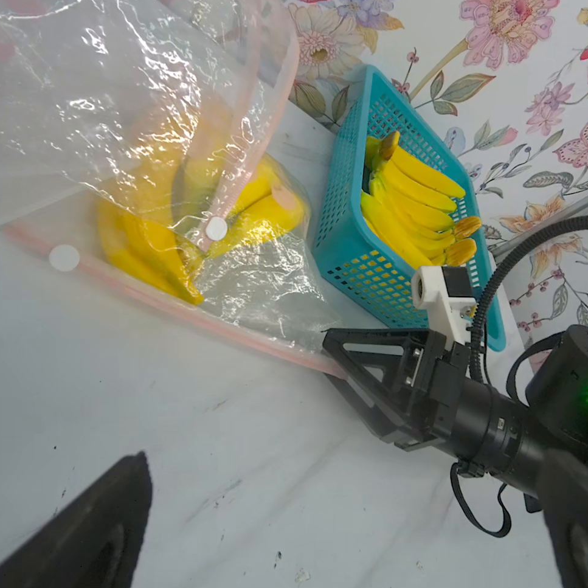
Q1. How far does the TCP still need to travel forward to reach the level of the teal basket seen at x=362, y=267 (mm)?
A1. 302

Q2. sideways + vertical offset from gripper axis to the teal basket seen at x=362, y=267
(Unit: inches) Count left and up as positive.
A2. (-0.6, -4.7)

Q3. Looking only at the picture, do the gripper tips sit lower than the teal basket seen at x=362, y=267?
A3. yes

